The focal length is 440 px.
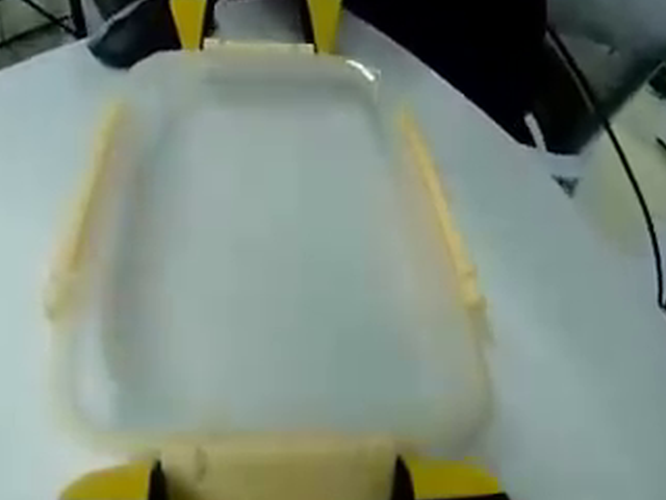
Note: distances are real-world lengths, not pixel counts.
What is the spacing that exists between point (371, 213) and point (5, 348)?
0.570ft

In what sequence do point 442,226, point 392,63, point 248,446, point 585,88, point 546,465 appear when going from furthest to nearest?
point 585,88, point 392,63, point 442,226, point 546,465, point 248,446

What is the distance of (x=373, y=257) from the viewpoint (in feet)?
0.623

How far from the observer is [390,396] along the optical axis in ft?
0.501

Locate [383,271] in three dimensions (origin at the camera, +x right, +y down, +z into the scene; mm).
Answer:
(22, 9, 186)

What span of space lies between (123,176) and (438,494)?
19.8 cm

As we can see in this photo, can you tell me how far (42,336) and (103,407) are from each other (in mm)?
43

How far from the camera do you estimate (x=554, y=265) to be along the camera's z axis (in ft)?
0.660

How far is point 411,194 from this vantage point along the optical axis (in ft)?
0.690

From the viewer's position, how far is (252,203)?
20.1 centimetres

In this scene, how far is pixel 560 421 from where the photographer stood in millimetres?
153

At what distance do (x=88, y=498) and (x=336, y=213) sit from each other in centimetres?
15.6

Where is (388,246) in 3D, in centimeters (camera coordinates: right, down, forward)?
(2.4, -0.1, 19.3)

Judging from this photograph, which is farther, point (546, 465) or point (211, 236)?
point (211, 236)

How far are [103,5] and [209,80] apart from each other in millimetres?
1473

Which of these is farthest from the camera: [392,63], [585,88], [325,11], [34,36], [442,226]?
[34,36]

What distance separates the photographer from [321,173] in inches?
8.51

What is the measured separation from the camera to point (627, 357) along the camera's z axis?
0.572 feet

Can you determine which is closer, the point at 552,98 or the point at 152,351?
the point at 152,351

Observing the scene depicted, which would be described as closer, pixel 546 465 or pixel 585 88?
pixel 546 465

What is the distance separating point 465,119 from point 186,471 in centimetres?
24.8

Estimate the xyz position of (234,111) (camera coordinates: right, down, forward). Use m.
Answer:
(-0.056, -0.081, 0.242)

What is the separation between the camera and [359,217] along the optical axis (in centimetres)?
20.1
